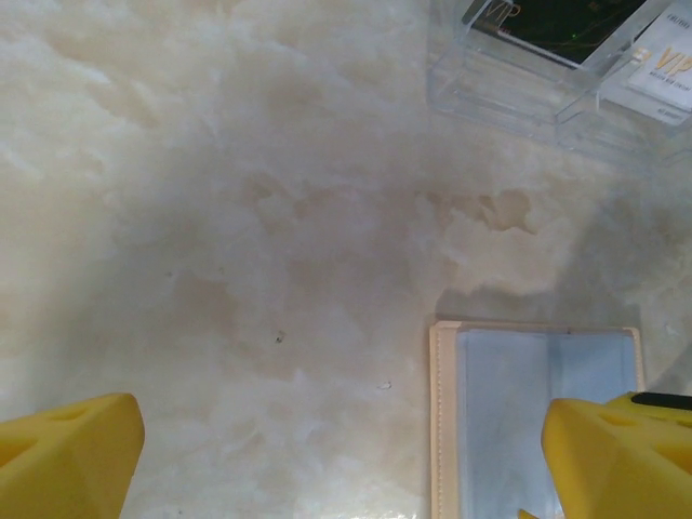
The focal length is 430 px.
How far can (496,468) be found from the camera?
214 mm

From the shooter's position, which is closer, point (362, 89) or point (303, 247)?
point (303, 247)

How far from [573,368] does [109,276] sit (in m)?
0.242

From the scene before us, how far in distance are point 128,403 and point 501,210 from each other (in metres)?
0.221

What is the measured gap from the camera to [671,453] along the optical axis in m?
0.070

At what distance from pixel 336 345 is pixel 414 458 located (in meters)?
0.068

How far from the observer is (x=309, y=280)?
0.197m

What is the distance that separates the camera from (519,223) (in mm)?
254

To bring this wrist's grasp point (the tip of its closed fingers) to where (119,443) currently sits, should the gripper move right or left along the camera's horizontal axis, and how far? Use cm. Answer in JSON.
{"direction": "left", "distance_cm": 4.6}

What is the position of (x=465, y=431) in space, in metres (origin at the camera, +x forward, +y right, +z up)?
(0.216, 0.065, -0.086)

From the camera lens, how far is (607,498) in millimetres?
73

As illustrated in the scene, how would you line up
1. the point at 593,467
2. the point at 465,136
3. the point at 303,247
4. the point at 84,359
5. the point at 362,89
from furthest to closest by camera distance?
the point at 465,136 > the point at 362,89 > the point at 303,247 > the point at 84,359 > the point at 593,467

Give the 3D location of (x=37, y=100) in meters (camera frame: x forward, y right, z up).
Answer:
(0.164, -0.118, 0.064)

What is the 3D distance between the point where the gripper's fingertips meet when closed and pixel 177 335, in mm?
102

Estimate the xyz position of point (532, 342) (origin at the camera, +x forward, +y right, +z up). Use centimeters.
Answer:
(23.0, 10.5, -4.3)

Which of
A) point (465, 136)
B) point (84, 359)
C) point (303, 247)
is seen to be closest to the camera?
point (84, 359)

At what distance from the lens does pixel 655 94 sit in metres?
0.274

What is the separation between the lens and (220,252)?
0.183 meters

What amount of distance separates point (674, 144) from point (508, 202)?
189 mm

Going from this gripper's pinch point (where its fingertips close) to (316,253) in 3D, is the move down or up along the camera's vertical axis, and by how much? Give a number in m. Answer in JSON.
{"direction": "up", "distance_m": 0.039}

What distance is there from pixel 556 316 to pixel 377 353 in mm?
123

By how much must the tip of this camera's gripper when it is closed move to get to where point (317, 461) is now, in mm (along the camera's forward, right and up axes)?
(93, -10, -53)

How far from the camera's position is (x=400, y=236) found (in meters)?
0.220

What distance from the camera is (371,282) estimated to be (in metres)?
0.210

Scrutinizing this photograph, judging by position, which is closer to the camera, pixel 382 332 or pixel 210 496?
pixel 210 496

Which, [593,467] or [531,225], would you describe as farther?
[531,225]

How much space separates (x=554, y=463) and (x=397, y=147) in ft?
0.567
